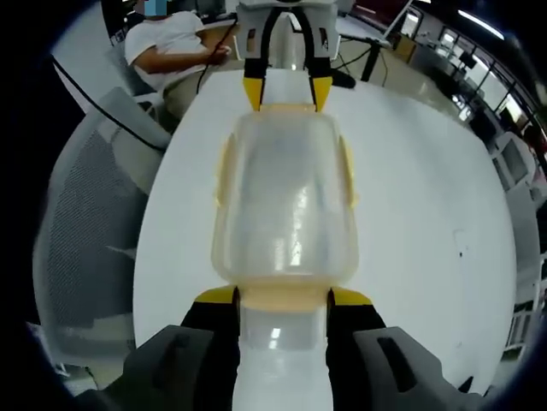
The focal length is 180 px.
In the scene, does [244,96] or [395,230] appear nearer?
[395,230]

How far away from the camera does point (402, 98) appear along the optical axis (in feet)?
1.276

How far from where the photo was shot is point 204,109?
0.322 m

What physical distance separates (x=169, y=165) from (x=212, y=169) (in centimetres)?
8.8

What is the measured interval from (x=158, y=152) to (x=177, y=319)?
0.287 metres

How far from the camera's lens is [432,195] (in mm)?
260

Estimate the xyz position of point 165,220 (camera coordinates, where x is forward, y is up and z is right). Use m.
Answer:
(0.230, -0.018, -0.172)

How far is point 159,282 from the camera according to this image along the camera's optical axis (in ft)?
0.644

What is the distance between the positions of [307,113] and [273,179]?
0.283 ft

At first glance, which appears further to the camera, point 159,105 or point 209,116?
point 159,105

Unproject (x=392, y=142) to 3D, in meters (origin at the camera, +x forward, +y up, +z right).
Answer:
(0.301, 0.134, 0.227)

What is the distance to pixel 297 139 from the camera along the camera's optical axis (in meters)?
0.180

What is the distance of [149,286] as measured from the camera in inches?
7.57

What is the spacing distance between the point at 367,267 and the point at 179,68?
924 mm

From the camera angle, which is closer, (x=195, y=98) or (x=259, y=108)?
(x=259, y=108)

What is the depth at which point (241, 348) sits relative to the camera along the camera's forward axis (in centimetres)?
17.2

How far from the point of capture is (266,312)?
0.625ft

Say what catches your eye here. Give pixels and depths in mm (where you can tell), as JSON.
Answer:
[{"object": "seated person", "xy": [171, 47]}, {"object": "mesh chair", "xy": [85, 240]}, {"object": "end latch", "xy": [284, 298], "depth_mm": 110}]
